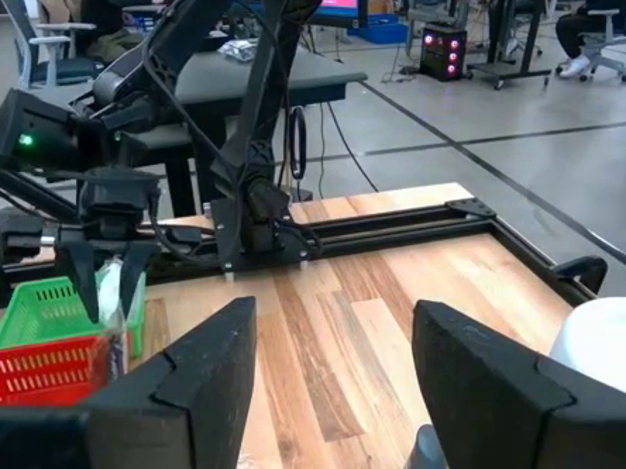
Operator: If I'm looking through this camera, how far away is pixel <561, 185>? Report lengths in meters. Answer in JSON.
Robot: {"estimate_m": 2.95}
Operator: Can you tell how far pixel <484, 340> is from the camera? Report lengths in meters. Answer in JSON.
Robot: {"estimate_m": 0.08}
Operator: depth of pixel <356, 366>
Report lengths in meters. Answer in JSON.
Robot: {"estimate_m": 0.51}
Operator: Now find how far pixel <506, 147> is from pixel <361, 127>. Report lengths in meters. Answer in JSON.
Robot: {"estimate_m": 1.12}
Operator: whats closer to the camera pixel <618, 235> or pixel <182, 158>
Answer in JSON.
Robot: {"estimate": "pixel <182, 158>"}
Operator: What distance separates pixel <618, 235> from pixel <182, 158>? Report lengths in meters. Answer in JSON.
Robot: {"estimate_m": 2.38}
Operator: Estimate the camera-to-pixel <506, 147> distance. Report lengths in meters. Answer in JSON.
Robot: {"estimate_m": 3.47}
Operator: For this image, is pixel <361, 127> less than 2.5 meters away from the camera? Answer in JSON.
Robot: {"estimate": false}
